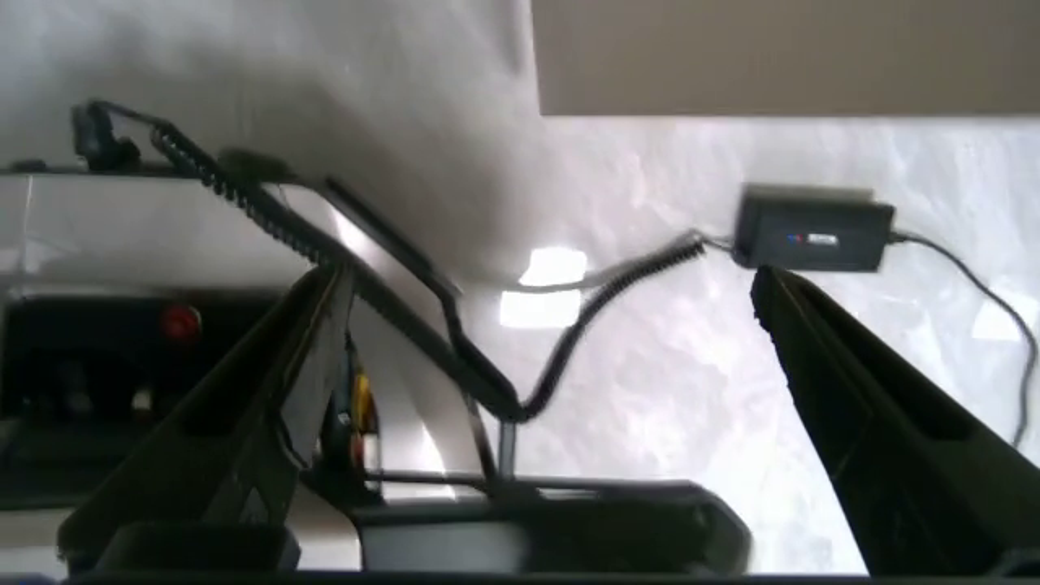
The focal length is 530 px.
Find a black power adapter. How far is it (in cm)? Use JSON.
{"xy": [810, 228], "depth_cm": 70.4}
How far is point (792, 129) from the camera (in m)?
0.706
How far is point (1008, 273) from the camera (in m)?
0.819
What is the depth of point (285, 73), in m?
0.618
